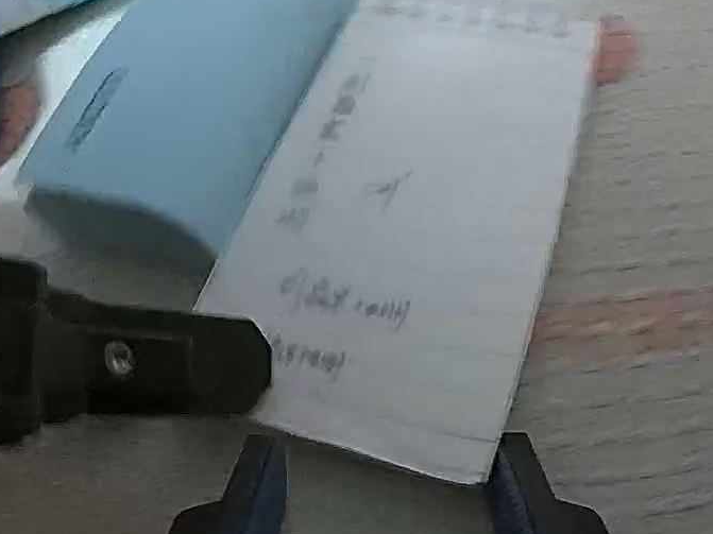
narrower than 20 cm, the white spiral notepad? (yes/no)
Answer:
Yes
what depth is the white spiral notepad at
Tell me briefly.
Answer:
14.5 cm.
